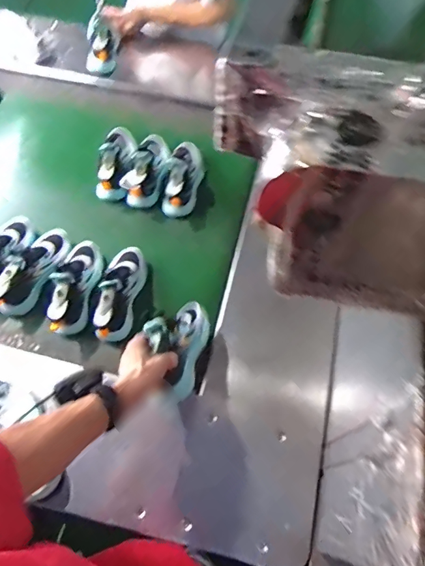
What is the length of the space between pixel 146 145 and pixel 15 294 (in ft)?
1.54

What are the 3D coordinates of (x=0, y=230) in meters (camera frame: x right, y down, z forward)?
(-0.493, -0.123, 1.034)

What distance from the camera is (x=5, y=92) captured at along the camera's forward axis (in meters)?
1.25

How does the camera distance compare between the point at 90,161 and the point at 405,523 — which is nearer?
the point at 405,523

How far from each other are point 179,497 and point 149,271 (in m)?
0.46

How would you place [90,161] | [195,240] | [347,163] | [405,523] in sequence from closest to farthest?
[347,163] → [405,523] → [195,240] → [90,161]

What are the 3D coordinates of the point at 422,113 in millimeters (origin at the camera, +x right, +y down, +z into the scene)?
(148, -120, 298)

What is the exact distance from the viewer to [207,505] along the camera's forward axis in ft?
2.58

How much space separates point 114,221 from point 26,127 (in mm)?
444

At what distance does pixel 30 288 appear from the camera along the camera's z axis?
37.55 inches

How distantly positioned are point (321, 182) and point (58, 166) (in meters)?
1.13

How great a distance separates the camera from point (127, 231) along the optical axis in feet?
3.54

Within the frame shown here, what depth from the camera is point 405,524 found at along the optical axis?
0.41 meters

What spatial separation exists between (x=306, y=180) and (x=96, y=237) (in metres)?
0.84

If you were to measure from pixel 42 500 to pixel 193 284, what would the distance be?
1.623 feet

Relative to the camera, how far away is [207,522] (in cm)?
77.3

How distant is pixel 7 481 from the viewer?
424 mm

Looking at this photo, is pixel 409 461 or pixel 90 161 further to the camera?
pixel 90 161

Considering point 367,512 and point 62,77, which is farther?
point 62,77

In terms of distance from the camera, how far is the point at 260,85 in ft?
1.11

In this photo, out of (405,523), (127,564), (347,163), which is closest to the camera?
(347,163)

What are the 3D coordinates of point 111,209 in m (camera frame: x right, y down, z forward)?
(-0.255, -0.187, 1.106)

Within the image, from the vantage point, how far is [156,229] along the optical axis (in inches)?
42.29
